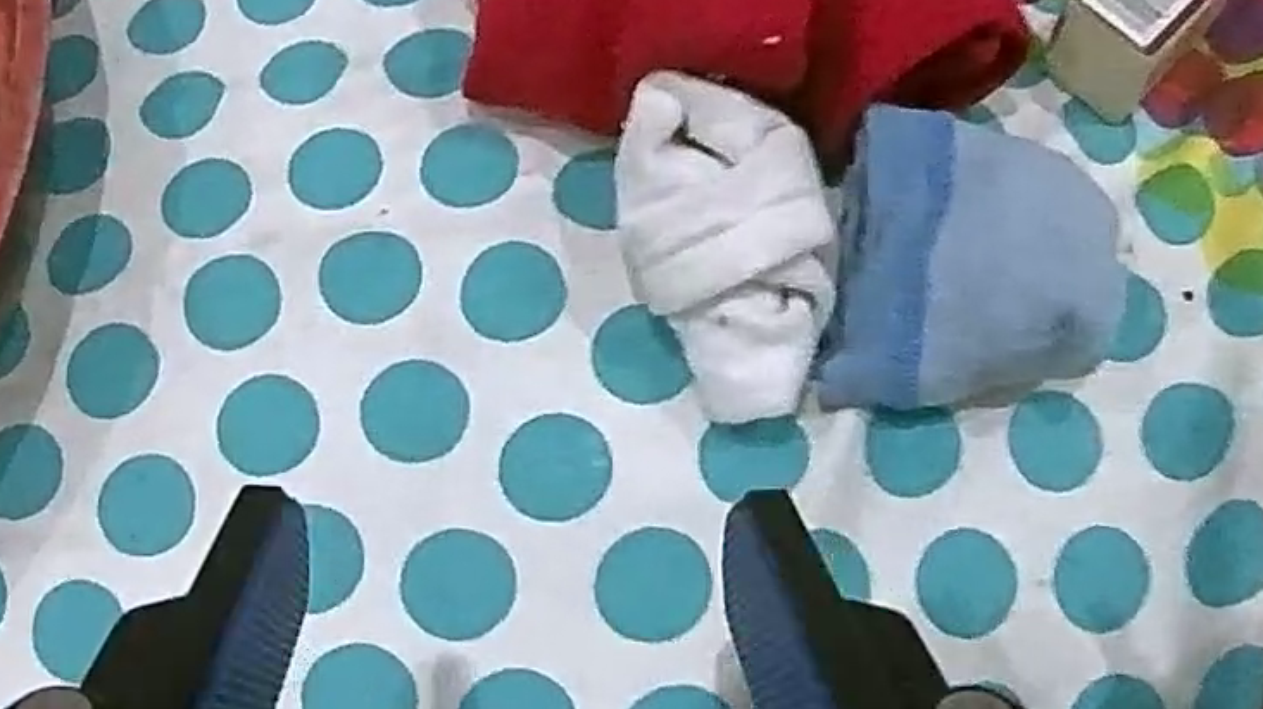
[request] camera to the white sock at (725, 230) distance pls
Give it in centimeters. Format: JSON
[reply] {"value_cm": 21.1}
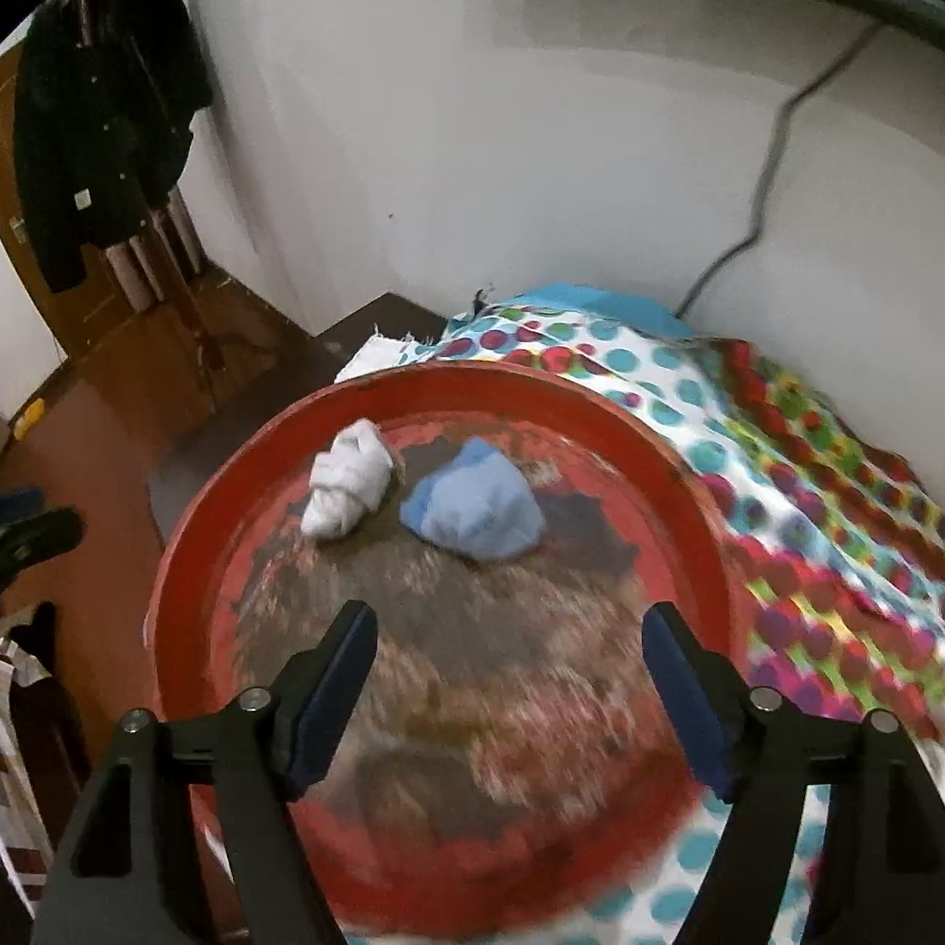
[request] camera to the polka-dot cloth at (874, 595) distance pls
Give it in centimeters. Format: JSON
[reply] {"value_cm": 21.4}
